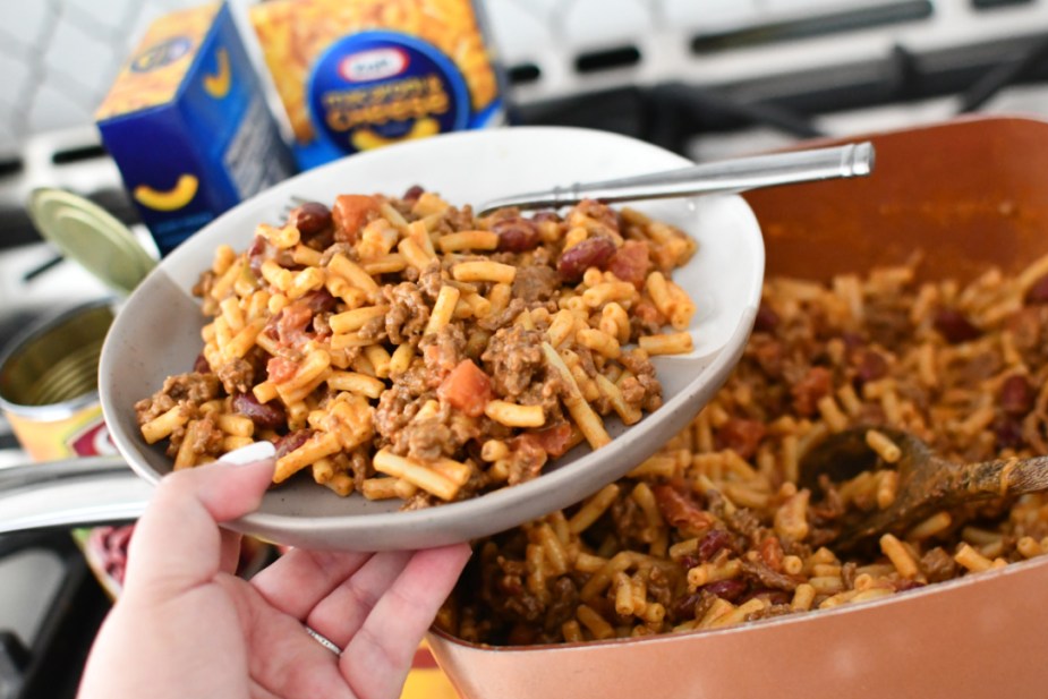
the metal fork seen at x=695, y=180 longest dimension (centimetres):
20.9
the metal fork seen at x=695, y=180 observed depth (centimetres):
55.0
